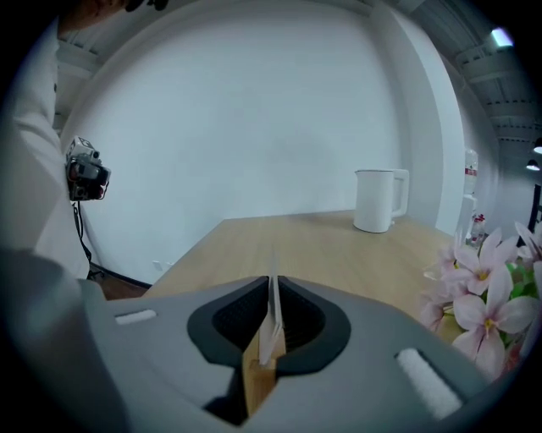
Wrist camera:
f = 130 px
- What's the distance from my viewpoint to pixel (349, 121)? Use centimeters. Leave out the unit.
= 54.6
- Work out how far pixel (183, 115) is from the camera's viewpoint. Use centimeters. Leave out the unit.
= 54.8
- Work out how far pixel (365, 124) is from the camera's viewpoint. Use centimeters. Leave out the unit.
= 54.3
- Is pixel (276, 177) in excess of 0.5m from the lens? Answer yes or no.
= Yes.
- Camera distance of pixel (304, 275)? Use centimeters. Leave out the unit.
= 25.8
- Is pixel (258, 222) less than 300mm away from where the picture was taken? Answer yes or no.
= No.
